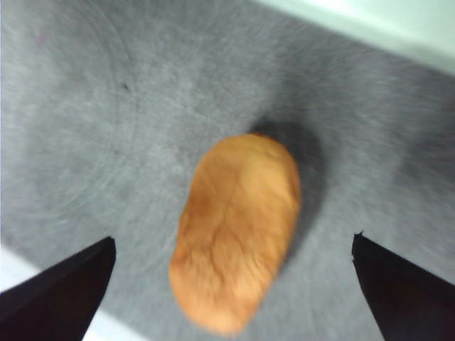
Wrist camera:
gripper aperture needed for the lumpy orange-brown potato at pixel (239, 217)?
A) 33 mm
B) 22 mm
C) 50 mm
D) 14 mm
C
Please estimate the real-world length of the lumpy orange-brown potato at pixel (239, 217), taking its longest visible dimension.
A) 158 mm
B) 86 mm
B
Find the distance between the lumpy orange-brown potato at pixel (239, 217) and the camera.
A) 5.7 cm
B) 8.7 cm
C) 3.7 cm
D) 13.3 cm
D
